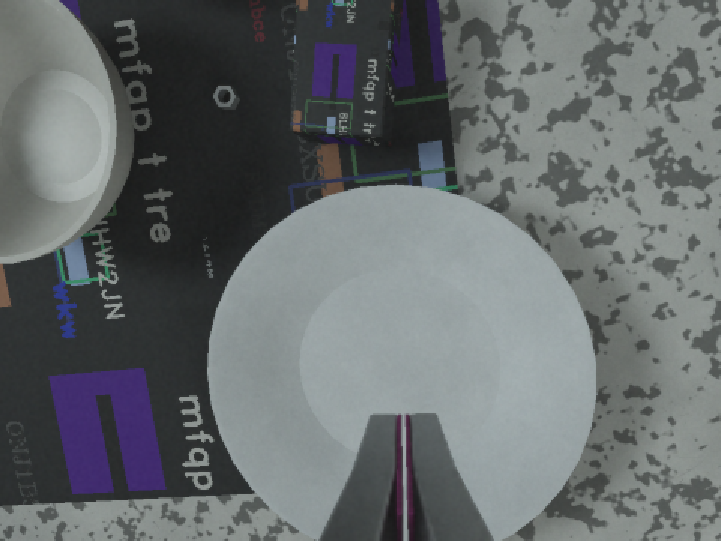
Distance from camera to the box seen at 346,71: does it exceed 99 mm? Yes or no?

yes

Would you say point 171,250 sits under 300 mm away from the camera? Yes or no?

yes

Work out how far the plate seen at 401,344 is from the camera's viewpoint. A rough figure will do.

212 mm

